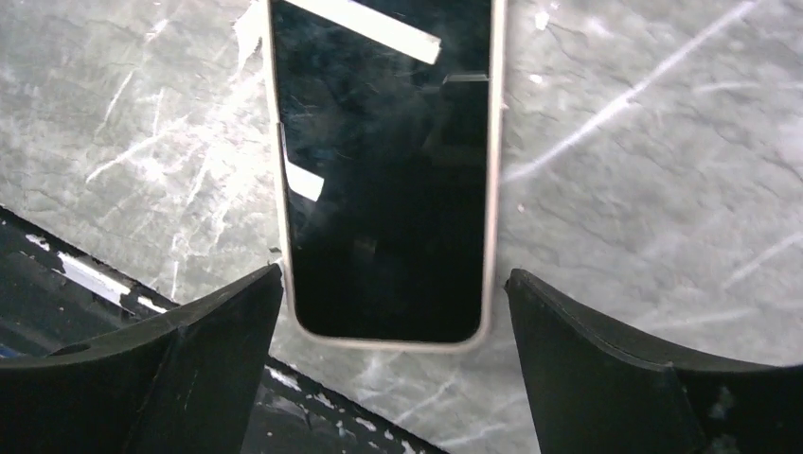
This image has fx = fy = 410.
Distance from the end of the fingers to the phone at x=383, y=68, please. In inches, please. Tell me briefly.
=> The gap between the jaw tips and the phone at x=383, y=68 is about 2.9 inches.
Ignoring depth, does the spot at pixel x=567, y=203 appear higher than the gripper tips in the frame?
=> Yes.
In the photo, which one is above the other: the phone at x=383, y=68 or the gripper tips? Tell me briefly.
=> In the photo, the phone at x=383, y=68 is above the gripper tips.
